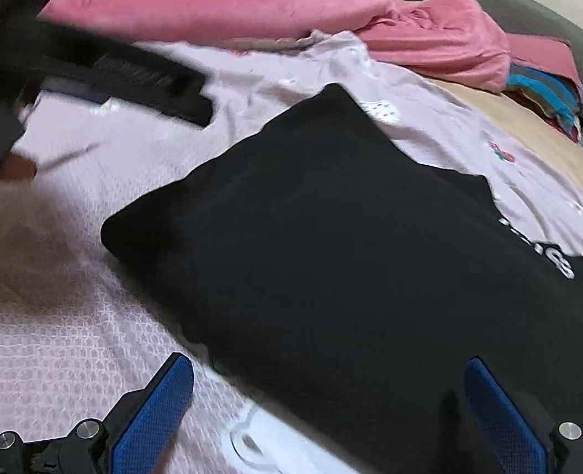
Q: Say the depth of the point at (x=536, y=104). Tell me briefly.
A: Estimated at 1.136 meters.
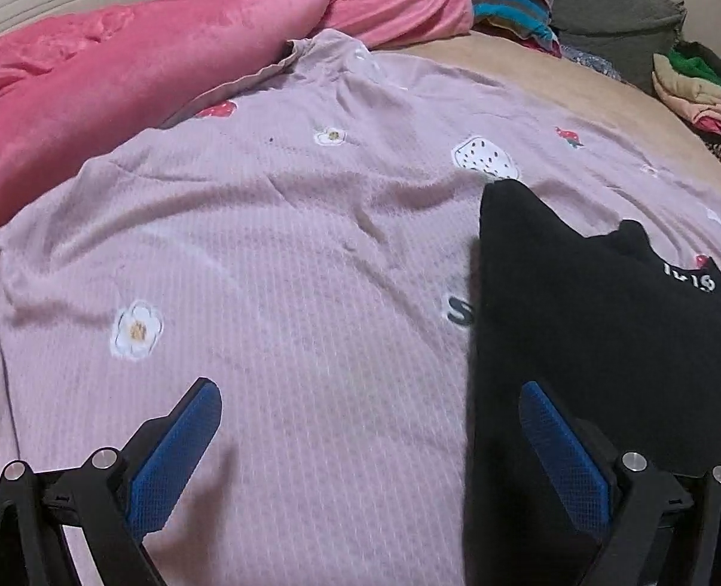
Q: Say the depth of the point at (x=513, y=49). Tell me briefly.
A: Estimated at 0.978 meters.
